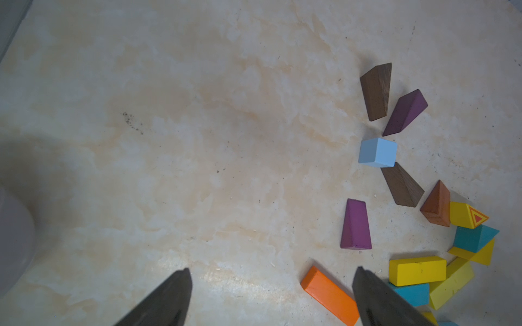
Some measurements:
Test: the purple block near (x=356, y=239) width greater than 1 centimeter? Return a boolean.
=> True
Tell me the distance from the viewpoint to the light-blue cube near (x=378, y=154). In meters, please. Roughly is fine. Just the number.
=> 0.23
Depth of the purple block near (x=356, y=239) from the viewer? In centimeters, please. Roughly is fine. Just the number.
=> 23
